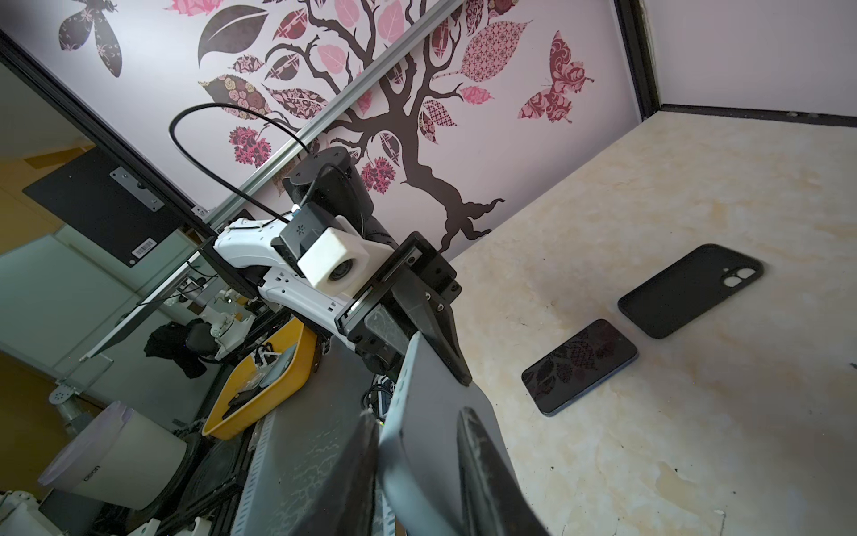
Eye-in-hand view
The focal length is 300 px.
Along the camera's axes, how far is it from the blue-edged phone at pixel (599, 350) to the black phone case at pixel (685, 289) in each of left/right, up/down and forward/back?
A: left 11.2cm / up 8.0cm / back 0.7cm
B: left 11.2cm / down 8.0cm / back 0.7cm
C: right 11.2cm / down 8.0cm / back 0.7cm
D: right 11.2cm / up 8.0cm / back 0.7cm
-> D
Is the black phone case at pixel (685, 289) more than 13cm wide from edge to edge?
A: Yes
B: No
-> B
